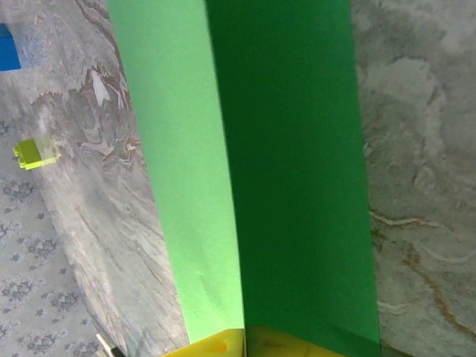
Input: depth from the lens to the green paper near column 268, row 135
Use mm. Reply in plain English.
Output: From the lens, the green paper near column 268, row 135 is about 83 mm away.
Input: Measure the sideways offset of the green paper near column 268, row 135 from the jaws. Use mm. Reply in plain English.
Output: The side-to-side move that centers the gripper on the green paper near column 268, row 135 is 5 mm right.
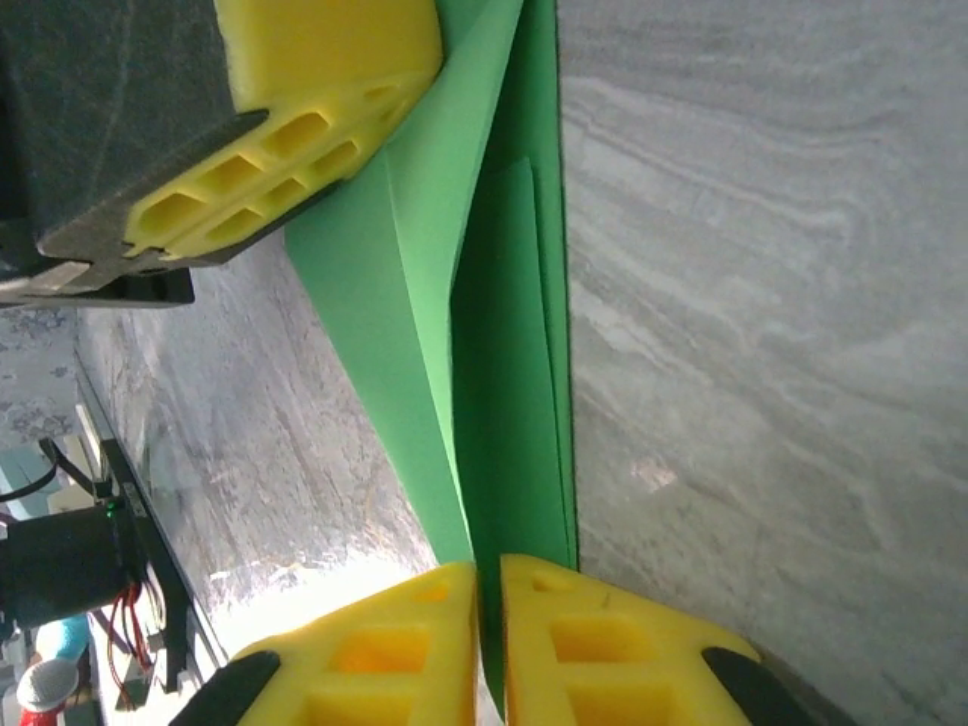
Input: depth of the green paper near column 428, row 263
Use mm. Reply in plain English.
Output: From the lens, the green paper near column 428, row 263 is about 102 mm away.
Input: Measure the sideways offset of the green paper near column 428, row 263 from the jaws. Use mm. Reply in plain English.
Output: The side-to-side move that centers the gripper on the green paper near column 428, row 263 is 11 mm left.
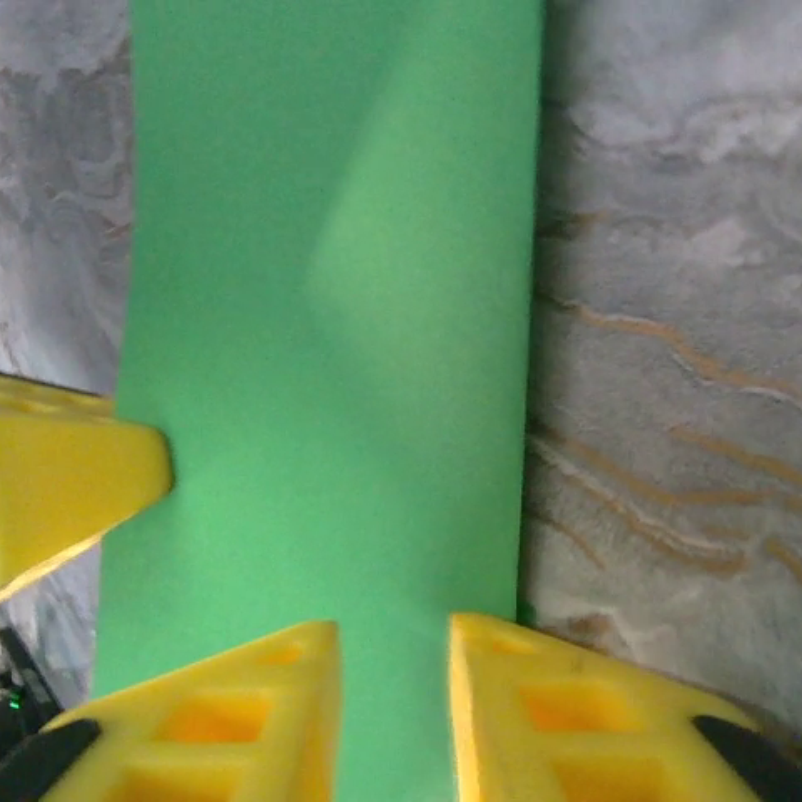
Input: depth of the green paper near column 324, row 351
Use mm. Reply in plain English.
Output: From the lens, the green paper near column 324, row 351 is about 109 mm away.
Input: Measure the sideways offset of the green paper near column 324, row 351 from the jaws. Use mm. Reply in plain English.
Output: The side-to-side move that centers the gripper on the green paper near column 324, row 351 is 11 mm left.
